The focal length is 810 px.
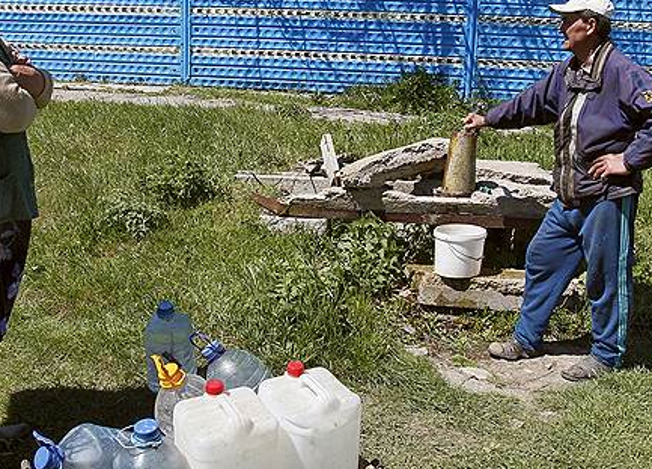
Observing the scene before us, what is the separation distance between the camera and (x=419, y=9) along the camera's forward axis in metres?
11.6

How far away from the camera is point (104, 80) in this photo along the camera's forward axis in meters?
12.8

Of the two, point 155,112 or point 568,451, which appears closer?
point 568,451

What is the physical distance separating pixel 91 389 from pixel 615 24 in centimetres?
938

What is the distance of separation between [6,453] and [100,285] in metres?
1.79

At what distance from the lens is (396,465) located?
3611 millimetres

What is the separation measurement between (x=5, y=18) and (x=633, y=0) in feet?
31.4

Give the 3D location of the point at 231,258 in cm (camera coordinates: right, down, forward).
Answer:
(-65, 16, 559)

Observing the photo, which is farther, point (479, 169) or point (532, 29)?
point (532, 29)

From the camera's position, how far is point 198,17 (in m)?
12.2

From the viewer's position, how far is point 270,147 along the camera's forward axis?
27.0 feet

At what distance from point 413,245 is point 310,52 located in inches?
275

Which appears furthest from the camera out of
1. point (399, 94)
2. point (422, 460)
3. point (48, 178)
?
point (399, 94)

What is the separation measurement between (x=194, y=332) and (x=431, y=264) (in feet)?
7.70

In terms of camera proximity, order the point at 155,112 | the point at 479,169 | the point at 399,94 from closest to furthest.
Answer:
the point at 479,169 < the point at 155,112 < the point at 399,94

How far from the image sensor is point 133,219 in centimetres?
616

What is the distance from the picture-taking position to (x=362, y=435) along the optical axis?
12.6 ft

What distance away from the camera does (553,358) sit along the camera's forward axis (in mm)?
4761

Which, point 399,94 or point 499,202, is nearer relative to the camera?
point 499,202

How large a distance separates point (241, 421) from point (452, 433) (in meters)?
1.55

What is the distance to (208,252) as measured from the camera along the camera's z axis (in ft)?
18.9

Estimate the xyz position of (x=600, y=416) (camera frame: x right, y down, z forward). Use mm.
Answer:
(1332, 882, 4016)

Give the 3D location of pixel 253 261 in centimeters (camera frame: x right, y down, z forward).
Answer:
(-48, 18, 540)
